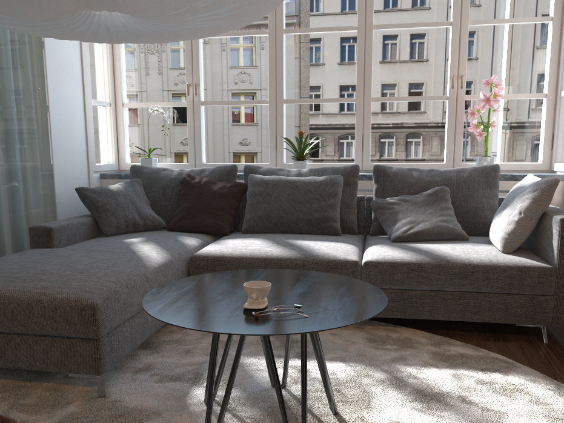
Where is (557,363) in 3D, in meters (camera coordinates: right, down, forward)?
(1.27, 0.70, 2.45)

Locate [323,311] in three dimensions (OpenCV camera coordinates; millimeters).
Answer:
(129, 313, 1669)

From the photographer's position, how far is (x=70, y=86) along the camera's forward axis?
391 centimetres

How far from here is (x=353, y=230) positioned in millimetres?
3591

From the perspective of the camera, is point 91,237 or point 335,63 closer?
point 91,237

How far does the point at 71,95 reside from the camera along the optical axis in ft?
12.8

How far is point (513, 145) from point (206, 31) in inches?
2068

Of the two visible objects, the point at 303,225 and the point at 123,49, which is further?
the point at 123,49

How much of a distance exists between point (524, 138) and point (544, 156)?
49986 millimetres

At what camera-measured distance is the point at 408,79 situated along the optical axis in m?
55.9

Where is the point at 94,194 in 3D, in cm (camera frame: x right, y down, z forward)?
(-125, -11, 356)

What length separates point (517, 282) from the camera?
8.79 ft

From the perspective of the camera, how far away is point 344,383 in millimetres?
2205

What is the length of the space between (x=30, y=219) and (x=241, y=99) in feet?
194

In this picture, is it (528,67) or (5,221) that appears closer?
(5,221)

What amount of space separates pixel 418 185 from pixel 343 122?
56.5 metres

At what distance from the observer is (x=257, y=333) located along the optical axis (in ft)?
4.80

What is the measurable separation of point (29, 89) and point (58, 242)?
1051mm

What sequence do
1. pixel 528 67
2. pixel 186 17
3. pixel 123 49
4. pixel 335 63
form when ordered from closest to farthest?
pixel 186 17
pixel 123 49
pixel 528 67
pixel 335 63

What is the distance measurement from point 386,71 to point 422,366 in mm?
57362

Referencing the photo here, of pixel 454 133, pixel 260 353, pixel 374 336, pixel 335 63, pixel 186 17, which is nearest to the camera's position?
pixel 186 17

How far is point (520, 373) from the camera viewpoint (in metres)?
2.31

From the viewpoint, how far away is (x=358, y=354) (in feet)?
8.31
